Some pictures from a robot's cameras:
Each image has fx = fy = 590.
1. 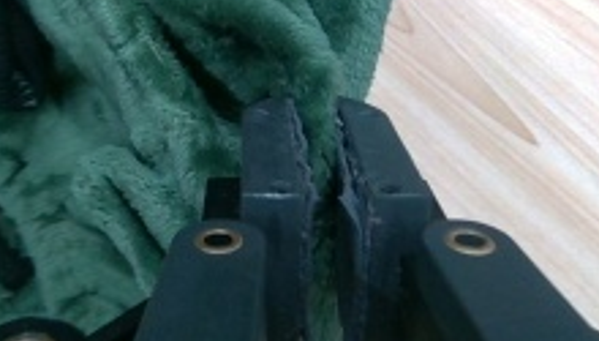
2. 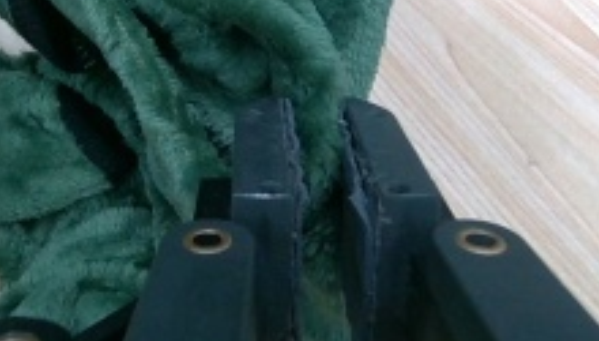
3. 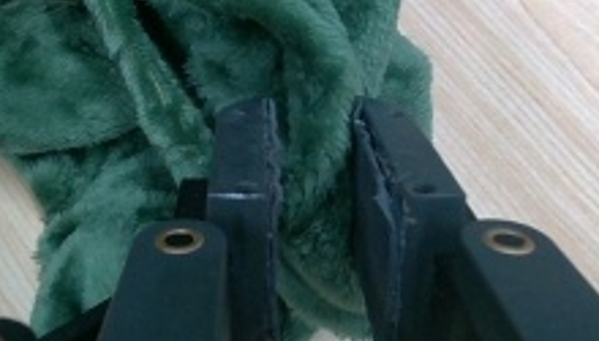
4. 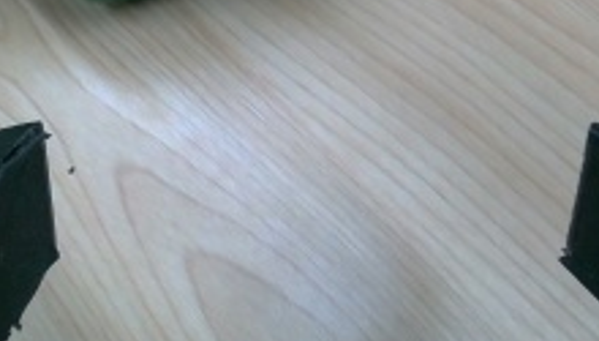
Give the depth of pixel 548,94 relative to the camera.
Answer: Roughly 6.6 inches from the viewpoint.
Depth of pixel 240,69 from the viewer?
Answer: Estimated at 6.4 inches.
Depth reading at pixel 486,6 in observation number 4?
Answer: Depth: 7.0 inches.
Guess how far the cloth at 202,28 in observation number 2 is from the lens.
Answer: I'd estimate 4.6 inches.
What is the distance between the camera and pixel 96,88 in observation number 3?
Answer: Its depth is about 6.4 inches.
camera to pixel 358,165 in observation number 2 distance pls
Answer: About 3.5 inches.
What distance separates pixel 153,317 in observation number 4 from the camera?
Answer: 5.4 inches.
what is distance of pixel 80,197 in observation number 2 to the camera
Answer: 7.1 inches.
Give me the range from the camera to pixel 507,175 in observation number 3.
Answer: Its depth is about 7.9 inches.
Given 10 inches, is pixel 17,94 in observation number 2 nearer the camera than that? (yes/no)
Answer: Yes
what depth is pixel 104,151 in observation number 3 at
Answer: Pixel 104,151 in observation number 3 sits about 6.6 inches away.
